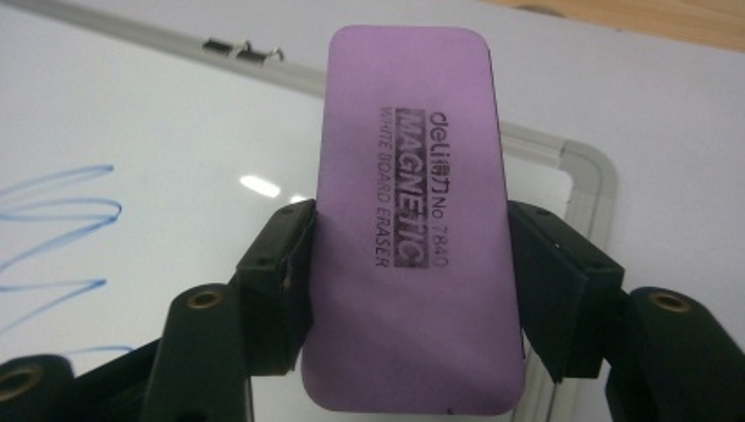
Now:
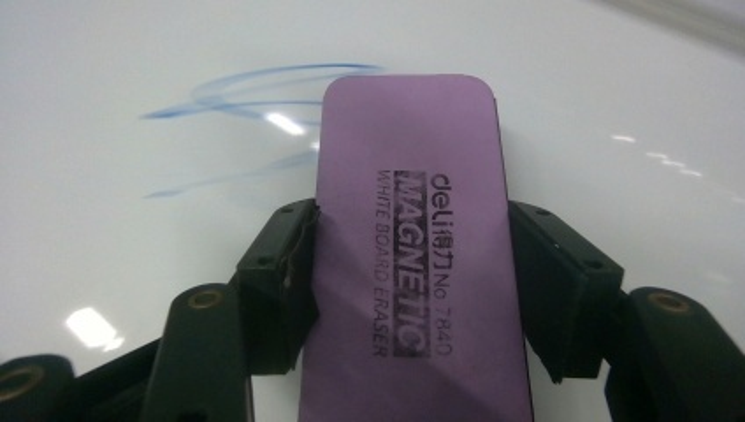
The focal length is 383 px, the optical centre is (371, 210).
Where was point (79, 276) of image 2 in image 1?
out of view
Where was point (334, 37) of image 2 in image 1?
[94, 146]
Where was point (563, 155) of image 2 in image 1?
[244, 211]
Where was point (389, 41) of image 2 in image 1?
[134, 142]
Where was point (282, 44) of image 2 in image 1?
[54, 157]
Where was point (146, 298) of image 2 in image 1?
out of view
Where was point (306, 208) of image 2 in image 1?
on the gripper
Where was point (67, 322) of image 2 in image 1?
out of view
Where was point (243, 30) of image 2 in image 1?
[27, 150]
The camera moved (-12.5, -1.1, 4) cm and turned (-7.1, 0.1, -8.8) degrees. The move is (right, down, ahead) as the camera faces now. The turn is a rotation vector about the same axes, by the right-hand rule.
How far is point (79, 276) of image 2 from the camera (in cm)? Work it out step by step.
Same point in image 1: out of view, so can't triangulate
Depth by eye: about 12.3 cm
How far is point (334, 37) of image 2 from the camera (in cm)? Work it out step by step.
Same point in image 1: (94, 146)
Lens distortion: small
With the camera's turn undone = (94, 146) rotated by (7.1, -0.1, 8.8) degrees = (100, 52)
Shift in x = 100 - 334 = -234 px
Pixels from centre = 100 - 371 = -271 px
Depth = (focal length * move right - pixels from centre * move ahead) / shift = (383 * (-12.5) - (-271) * 4) / (-234) = (-4787.5 - (-1084)) / (-234) = -3703.5 / (-234) = 15.8 cm
